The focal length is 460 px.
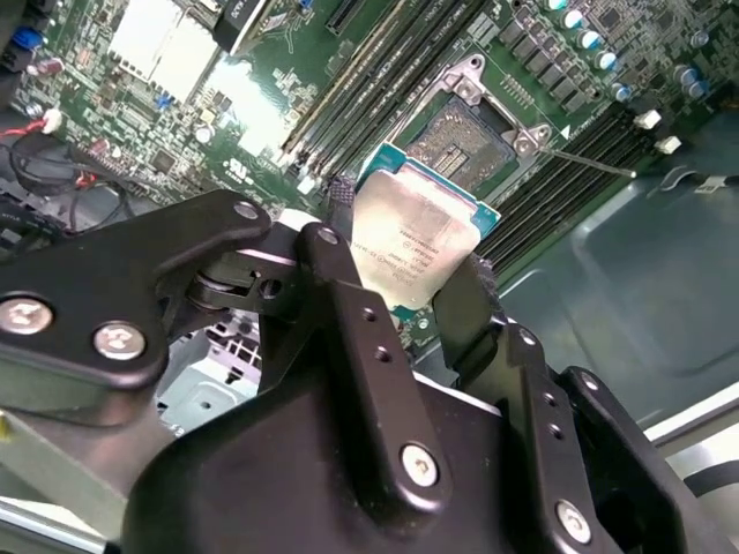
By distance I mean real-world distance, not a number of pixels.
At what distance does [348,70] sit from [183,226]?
187 mm

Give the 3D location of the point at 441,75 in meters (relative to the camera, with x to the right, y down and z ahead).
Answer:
(0.040, -0.106, 0.244)

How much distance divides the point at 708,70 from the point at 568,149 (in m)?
0.076

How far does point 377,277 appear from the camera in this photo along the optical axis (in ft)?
0.504

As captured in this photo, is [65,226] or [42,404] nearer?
[42,404]

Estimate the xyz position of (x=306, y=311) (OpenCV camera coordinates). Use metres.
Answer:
(-0.012, 0.007, 0.094)

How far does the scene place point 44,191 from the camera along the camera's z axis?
274 millimetres

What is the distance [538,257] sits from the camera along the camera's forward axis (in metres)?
0.303

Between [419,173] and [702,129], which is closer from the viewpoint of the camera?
[419,173]

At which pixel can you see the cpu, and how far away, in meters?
(422,236), 0.146 meters

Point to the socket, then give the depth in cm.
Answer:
(462, 133), 25.9 cm

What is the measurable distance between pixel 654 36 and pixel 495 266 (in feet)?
0.495

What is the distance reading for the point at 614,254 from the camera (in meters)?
0.257

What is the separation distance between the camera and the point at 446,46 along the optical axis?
0.236 meters

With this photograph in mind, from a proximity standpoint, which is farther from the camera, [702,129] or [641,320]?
[702,129]

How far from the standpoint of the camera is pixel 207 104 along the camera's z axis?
25.8cm

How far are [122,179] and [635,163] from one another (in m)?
0.308

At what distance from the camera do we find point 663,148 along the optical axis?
24.4cm

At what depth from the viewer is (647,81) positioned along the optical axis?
24.2 centimetres
